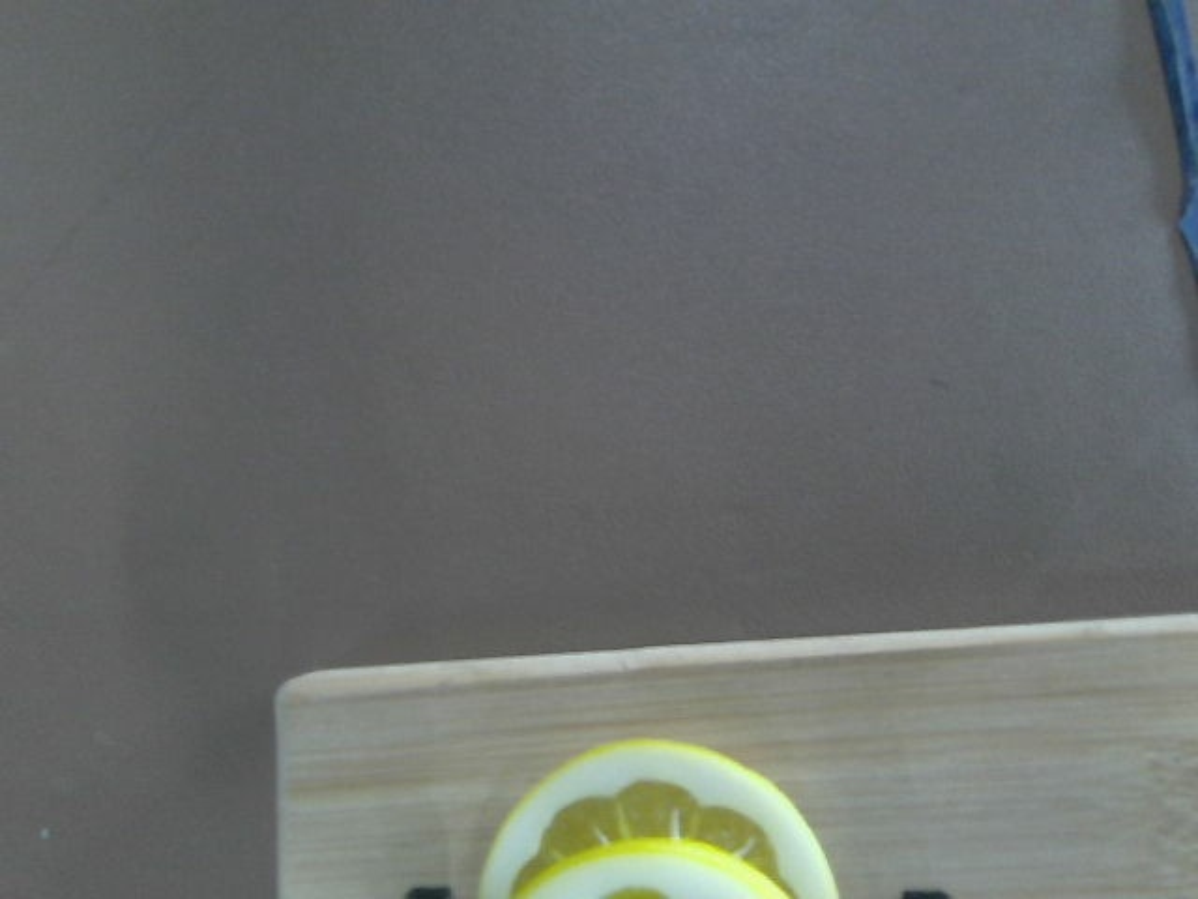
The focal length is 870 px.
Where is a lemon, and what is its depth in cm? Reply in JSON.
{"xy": [626, 791], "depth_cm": 14.1}
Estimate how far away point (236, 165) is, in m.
0.192
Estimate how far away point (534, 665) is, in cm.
16.2
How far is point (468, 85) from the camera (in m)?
0.191
